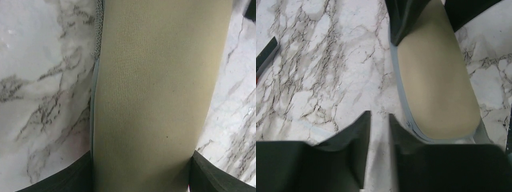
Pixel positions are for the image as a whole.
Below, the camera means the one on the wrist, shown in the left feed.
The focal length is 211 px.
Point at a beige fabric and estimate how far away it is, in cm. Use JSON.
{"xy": [145, 121], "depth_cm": 11.3}
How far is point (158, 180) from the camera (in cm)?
12.5
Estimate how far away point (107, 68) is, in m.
0.11
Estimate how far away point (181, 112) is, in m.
0.12
